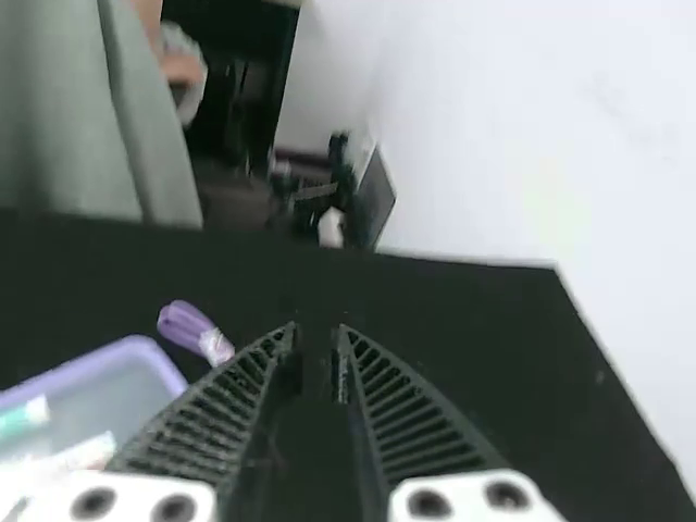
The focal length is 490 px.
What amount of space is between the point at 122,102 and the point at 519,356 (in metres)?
0.54

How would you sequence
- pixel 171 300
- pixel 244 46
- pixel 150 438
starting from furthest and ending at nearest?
pixel 244 46 → pixel 171 300 → pixel 150 438

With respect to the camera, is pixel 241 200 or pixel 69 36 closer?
pixel 69 36

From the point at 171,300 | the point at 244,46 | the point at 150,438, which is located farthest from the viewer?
the point at 244,46

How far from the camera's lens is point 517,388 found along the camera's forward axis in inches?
20.24

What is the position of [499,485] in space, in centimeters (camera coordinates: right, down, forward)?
(2.3, 3.5, 7.8)

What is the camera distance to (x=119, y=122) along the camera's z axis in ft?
1.93

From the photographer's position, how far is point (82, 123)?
56.1cm

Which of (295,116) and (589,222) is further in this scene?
(295,116)

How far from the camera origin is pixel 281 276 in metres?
0.55

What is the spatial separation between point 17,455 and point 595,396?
0.54m

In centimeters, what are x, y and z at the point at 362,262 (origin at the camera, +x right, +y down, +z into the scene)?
(0.8, 0.1, 59.1)

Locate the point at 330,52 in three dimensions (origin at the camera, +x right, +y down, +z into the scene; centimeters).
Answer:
(-7.4, -60.0, 141.4)

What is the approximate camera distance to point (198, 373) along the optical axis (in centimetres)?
44.4

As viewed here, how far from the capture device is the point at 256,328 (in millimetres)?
491

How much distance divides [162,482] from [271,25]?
146.4 cm

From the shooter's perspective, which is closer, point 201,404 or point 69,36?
point 201,404

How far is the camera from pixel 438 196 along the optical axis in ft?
3.35

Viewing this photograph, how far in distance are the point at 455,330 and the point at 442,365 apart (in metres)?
0.05

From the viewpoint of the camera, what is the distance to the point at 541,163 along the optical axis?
0.73m

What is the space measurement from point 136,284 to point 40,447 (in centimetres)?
17.4

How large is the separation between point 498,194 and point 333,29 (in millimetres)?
813

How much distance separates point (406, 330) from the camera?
53.3 centimetres
